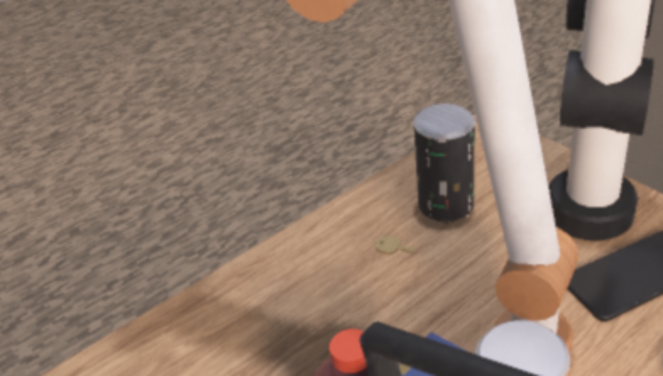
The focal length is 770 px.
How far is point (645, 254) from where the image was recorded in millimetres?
778

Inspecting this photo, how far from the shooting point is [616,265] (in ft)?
2.531

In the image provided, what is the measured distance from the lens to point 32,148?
253.5cm

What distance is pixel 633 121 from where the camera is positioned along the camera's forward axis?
72.0cm
